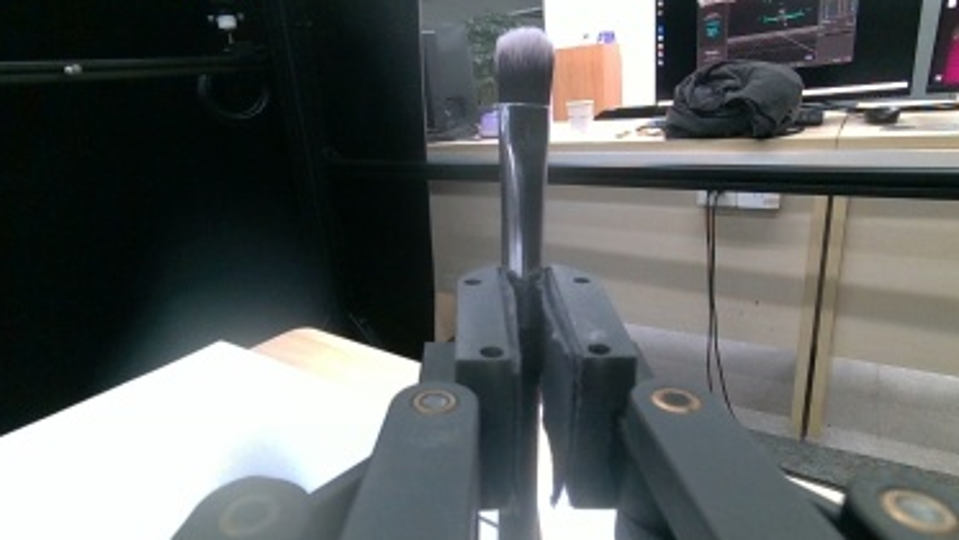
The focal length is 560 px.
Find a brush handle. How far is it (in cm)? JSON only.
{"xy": [523, 119], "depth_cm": 9.9}
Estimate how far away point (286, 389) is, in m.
0.50
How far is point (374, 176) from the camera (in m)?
1.41
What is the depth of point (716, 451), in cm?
6.1
